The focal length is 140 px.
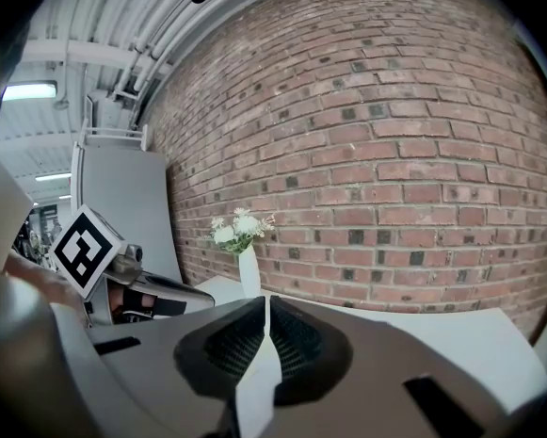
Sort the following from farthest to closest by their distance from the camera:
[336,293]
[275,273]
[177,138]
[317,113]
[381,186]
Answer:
1. [177,138]
2. [275,273]
3. [336,293]
4. [317,113]
5. [381,186]

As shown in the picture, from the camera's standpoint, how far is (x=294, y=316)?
0.071 metres

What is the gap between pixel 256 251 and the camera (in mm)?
540

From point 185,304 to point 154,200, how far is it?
32.67 inches

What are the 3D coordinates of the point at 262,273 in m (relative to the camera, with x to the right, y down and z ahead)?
(-0.045, 0.217, 0.540)

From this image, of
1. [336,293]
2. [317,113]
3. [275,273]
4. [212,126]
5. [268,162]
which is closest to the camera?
[317,113]

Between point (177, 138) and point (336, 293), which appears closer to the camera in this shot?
point (336, 293)

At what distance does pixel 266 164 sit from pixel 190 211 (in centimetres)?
54.0

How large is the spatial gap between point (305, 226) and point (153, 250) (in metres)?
0.826

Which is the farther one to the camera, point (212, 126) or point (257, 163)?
point (212, 126)

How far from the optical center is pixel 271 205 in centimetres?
48.4

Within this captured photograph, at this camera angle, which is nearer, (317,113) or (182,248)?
(317,113)

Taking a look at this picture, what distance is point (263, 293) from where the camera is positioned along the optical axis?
51.0 centimetres

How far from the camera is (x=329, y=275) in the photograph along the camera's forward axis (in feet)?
1.349

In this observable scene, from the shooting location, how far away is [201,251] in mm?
736

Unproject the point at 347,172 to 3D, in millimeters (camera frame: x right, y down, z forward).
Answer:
(203, -127, 357)

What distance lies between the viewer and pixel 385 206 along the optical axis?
1.045 feet

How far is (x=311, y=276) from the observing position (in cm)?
44.2

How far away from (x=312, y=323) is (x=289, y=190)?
414 millimetres

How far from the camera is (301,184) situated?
0.424 meters

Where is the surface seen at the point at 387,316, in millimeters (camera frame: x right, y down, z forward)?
(333, 277, 297)

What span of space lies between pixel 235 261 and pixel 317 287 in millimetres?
362

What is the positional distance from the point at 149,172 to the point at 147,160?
75 mm
